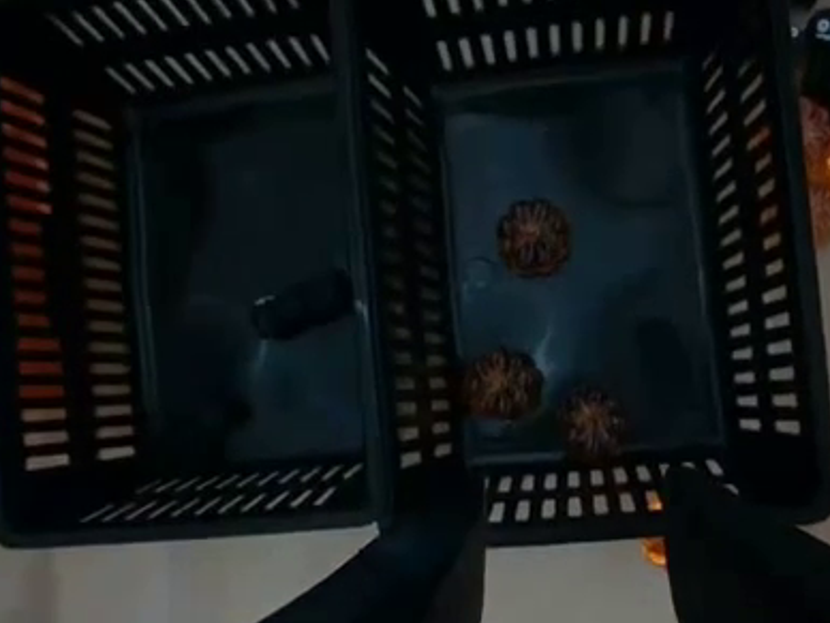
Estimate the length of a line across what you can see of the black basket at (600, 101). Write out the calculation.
Actual size: about 11.1 cm
Opposite edges: (363, 274), (809, 239)
Apparent size = sqrt((809 - 363)^2 + (274 - 239)^2) = 447 px
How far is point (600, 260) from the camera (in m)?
0.225
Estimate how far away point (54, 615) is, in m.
0.243
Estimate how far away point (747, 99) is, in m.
0.188
